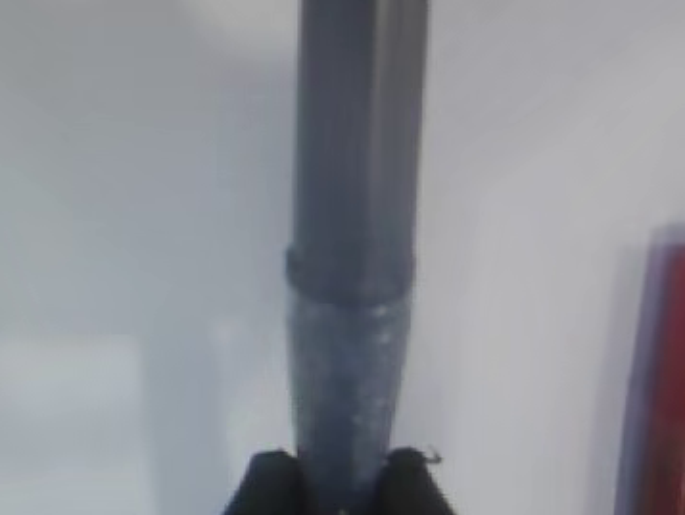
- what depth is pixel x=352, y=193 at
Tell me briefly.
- About 9.4 cm from the camera.
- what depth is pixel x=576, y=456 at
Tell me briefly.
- About 19.4 cm from the camera.
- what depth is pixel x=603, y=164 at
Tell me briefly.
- About 17.8 cm from the camera.
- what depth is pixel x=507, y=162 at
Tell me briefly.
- About 17.5 cm from the camera.
